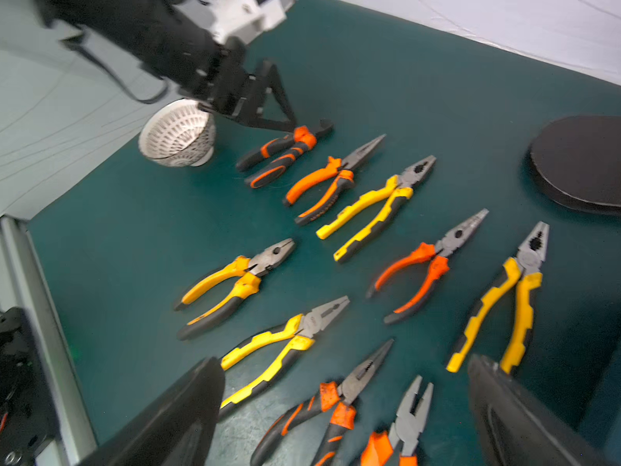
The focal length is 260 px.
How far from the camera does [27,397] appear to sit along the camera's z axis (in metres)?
0.333

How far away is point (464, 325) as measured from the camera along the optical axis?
0.816 ft

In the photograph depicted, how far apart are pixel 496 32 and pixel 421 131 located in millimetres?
236

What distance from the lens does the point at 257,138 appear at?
45.4cm

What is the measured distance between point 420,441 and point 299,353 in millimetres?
134

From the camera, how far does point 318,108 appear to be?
1.477 feet

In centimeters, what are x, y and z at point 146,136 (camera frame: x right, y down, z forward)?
(-25.5, -14.3, 44.1)

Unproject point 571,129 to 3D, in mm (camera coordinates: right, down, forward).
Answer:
(325, -120, 289)

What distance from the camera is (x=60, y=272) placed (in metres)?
0.435

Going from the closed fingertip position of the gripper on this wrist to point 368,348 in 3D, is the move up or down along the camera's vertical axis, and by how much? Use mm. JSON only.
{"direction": "down", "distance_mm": 62}

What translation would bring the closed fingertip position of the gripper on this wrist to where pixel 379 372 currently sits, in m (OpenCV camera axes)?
(0.055, 0.080, 0.162)

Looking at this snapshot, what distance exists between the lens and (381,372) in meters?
0.256

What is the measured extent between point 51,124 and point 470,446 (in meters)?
0.730

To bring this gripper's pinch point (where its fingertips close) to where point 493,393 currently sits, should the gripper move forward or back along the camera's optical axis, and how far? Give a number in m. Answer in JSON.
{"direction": "back", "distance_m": 0.019}

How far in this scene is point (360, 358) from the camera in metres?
0.267

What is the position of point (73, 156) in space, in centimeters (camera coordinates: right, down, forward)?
(-43.4, -13.2, 53.2)

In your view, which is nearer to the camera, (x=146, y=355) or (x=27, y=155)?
(x=146, y=355)

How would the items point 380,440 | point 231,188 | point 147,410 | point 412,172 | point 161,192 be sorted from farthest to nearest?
point 161,192 > point 231,188 > point 412,172 > point 380,440 > point 147,410

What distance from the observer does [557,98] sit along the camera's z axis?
331 millimetres

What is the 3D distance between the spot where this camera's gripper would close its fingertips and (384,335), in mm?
193

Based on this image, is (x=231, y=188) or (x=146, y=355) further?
(x=231, y=188)

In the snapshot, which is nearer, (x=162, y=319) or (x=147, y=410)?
(x=147, y=410)

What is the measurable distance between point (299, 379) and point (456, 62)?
0.502 metres

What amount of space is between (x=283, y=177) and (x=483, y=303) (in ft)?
0.984

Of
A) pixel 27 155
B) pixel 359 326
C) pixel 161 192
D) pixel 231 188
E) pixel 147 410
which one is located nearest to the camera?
pixel 147 410

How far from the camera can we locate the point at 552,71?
35.3 cm

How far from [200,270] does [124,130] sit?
38.5cm
